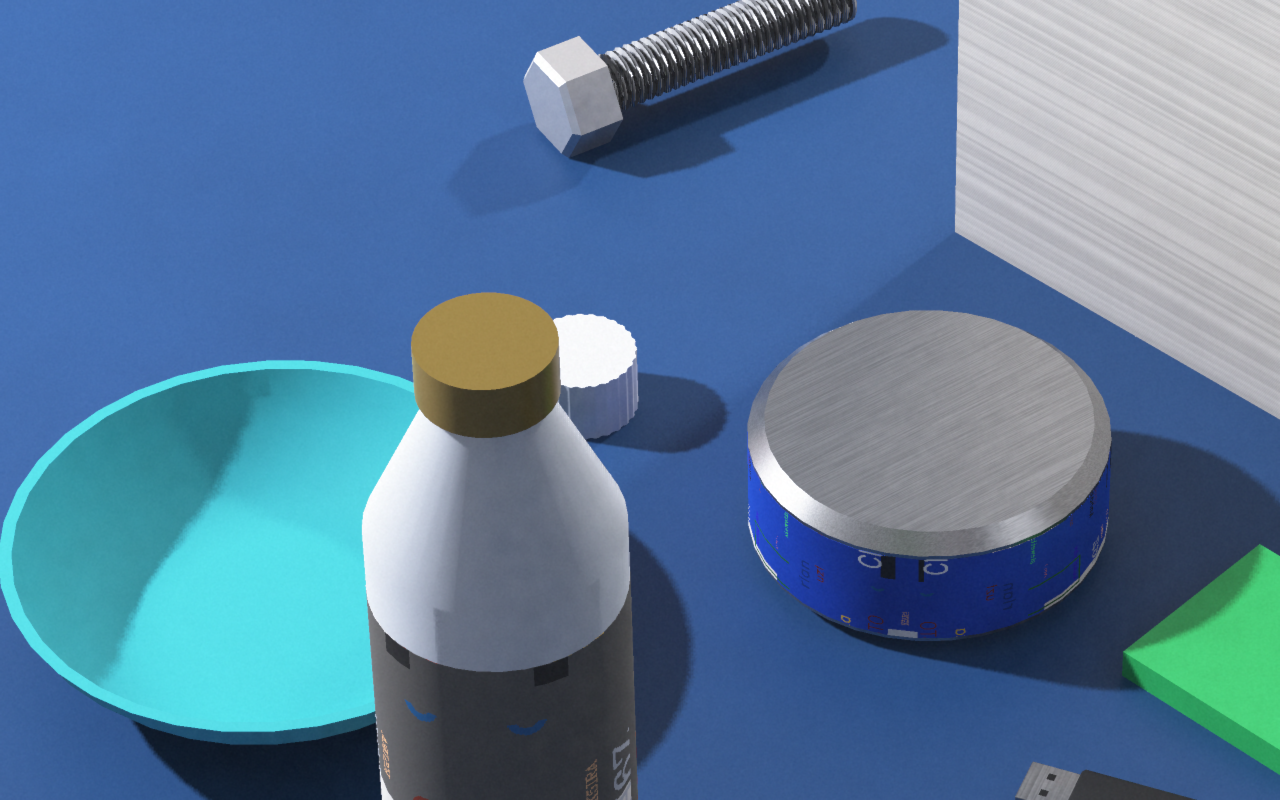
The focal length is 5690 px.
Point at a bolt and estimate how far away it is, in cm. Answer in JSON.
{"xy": [660, 63], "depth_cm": 145.7}
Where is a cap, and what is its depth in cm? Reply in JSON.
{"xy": [597, 374], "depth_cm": 136.8}
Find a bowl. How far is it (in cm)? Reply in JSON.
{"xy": [212, 550], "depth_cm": 134.4}
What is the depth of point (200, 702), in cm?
130.6
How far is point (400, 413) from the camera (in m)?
1.352
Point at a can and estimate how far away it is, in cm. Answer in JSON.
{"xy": [928, 475], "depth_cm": 131.2}
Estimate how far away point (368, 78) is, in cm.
148.1
